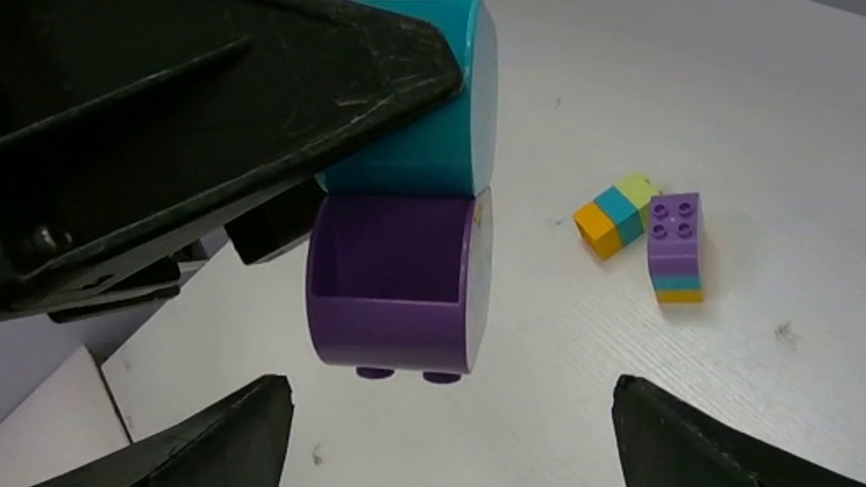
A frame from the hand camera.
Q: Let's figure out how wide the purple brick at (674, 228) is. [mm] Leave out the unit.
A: 33
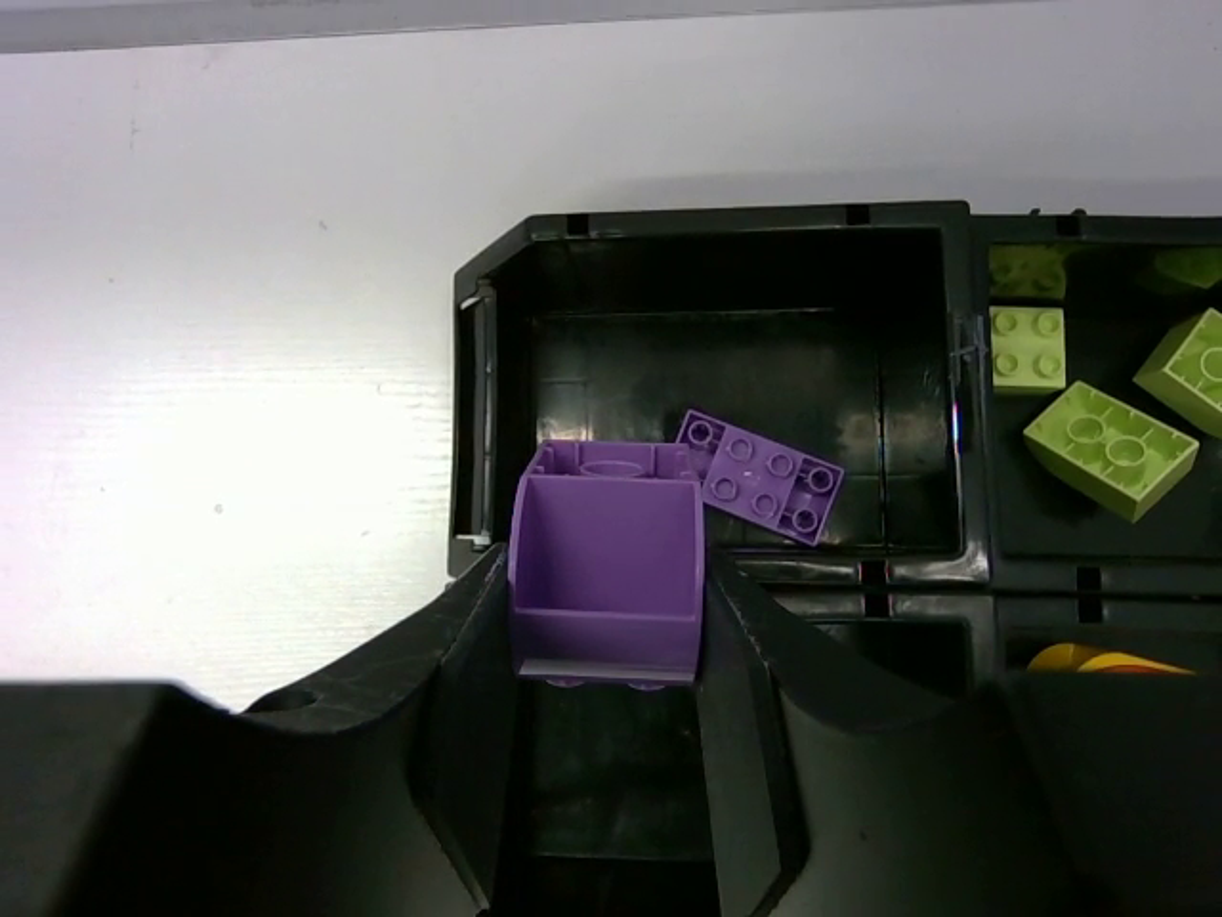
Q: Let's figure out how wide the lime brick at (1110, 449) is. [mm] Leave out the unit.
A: 36
